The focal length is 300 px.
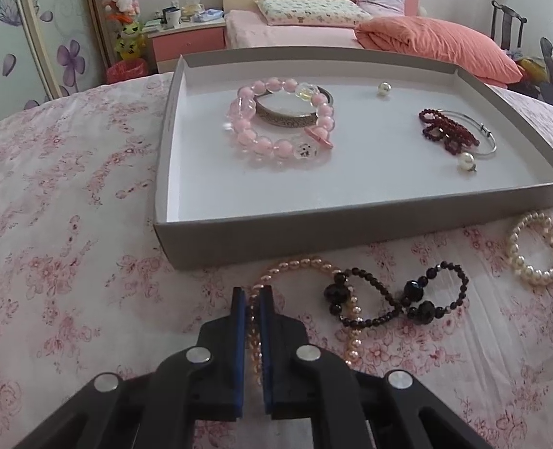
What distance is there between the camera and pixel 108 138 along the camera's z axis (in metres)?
0.209

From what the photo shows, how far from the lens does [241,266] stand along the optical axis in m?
0.142

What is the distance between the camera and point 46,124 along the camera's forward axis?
0.765 feet

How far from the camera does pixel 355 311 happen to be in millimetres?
128

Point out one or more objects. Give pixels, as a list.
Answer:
- pink pearl strand (303, 265)

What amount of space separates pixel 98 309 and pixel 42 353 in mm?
41

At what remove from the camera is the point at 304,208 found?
166 millimetres

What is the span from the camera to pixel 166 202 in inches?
4.95

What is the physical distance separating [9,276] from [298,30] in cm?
164.7

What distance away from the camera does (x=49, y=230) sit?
14.8 cm

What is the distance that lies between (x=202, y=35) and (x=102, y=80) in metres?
0.809

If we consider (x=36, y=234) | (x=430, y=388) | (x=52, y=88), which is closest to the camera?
(x=430, y=388)

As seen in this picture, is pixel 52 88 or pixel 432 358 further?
pixel 52 88

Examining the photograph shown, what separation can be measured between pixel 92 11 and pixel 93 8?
2.3 centimetres

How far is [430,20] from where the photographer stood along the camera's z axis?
999mm

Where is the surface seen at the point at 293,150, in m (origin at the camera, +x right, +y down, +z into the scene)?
(0.012, -0.049, 0.194)

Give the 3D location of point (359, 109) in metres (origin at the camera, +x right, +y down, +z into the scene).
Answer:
(0.073, -0.099, 0.238)

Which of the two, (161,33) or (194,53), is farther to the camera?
(161,33)
